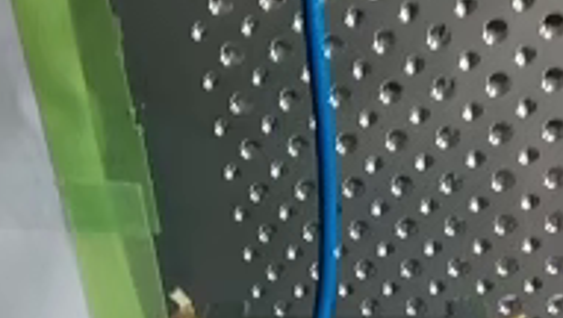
- camera-to-point at <372, 242> distance (mm): 372
- camera-to-point at <443, 298> distance (mm): 378
- camera-to-point at <48, 301> distance (mm): 429
- camera-to-point at <30, 231> distance (mm): 412
- camera-to-point at <263, 80> distance (mm): 351
- camera-to-point at <95, 45> distance (mm): 358
